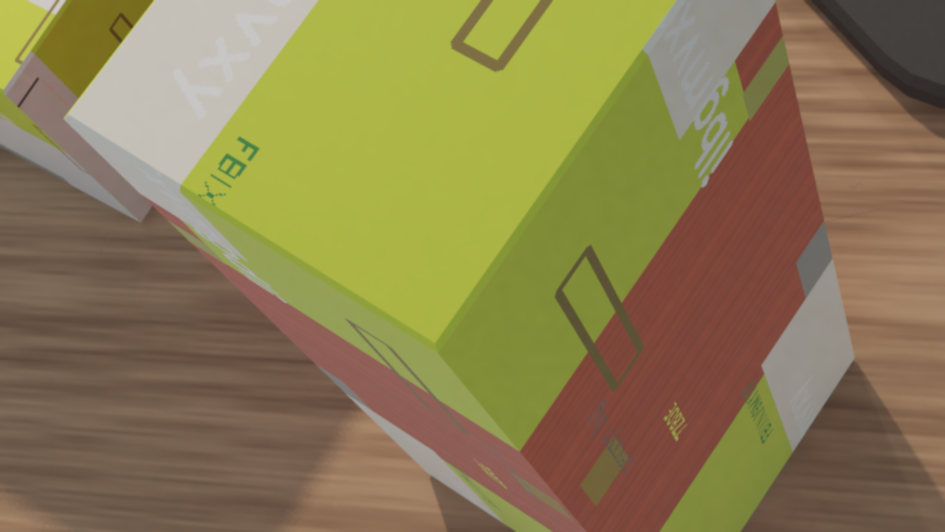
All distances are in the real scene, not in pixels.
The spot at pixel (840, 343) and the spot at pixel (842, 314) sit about 0.013 meters from each other.
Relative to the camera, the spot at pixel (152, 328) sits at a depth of 0.455 meters.
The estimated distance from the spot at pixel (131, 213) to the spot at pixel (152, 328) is 0.030 meters.
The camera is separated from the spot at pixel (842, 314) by 0.380 meters.
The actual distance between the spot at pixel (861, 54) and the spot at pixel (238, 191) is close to 0.225 meters.
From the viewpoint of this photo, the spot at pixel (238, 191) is 0.246 meters away.
